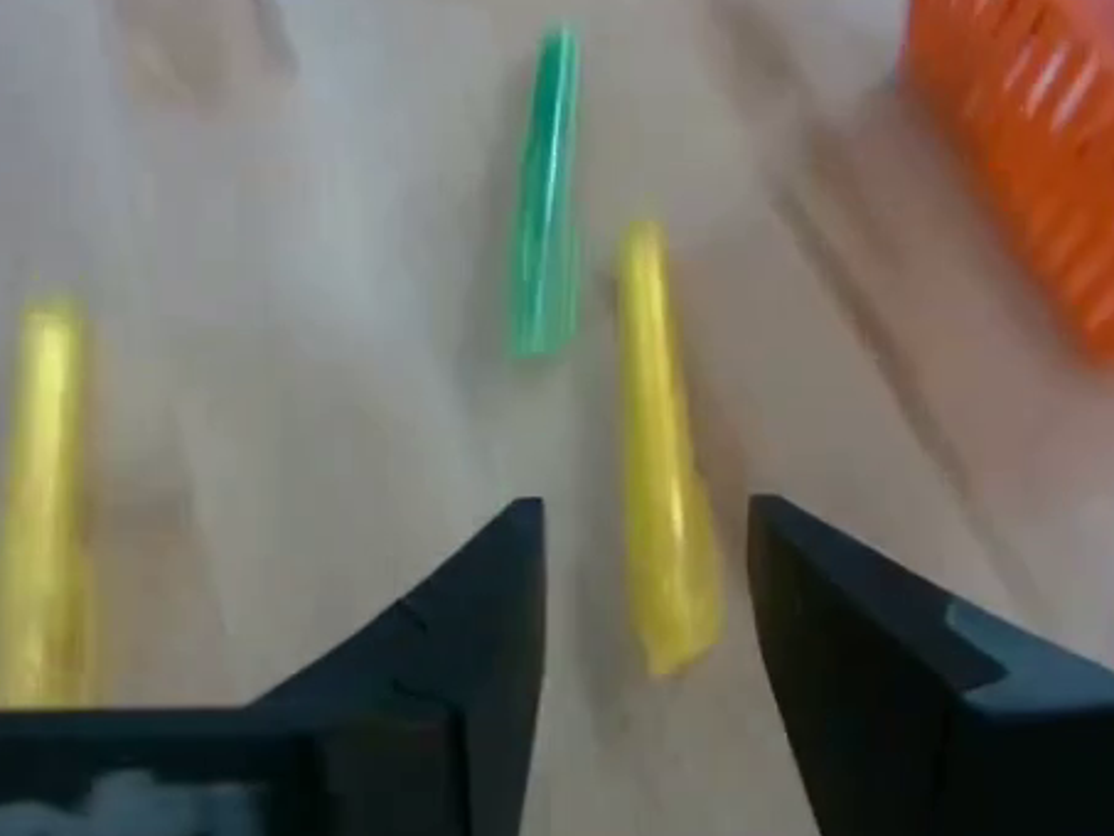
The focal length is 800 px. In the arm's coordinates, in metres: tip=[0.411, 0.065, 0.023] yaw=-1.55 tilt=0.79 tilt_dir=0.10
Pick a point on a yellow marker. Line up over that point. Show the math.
Yellow marker: pixel (675, 571)
Where the gripper would land: (662, 582)
Gap right in the picture: about 0.002 m
Gap up in the picture: about 0.002 m
Picture right, in the arm's axes = (cos(yaw), sin(yaw)) = (cos(-1.55), sin(-1.55)) = (0.021, -1.000)
Picture up, in the arm's axes = (-sin(yaw), cos(yaw)) = (1.000, 0.021)
Move = gap right * picture right + gap up * picture up = 0.002 * (0.021, -1.000) + 0.002 * (1.000, 0.021) = (0.002, -0.002) m
New position = tip + move = (0.411, 0.065) + (0.002, -0.002) = (0.413, 0.063) m
Length of the move = sqrt(0.002^2 + (-0.002)^2) = 0.003 m
Lined up before moving (within 0.02 m)? 0.003 < 0.02, so yes
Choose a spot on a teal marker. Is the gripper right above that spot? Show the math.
Teal marker: pixel (544, 224)
Where the gripper would land: (662, 582)
Gap right in the picture: about -0.021 m
Gap up in the picture: about 0.074 m
Picture right, in the arm's axes = (cos(yaw), sin(yaw)) = (cos(-1.55), sin(-1.55)) = (0.021, -1.000)
Picture up, in the arm's axes = (-sin(yaw), cos(yaw)) = (1.000, 0.021)
Move = gap right * picture right + gap up * picture up = -0.021 * (0.021, -1.000) + 0.074 * (1.000, 0.021) = (0.074, 0.023) m
New position = tip + move = (0.411, 0.065) + (0.074, 0.023) = (0.485, 0.088) m
Length of the move = sqrt(0.074^2 + 0.023^2) = 0.077 m
Lined up (within 0.02 m)? 0.077 >= 0.02, so no
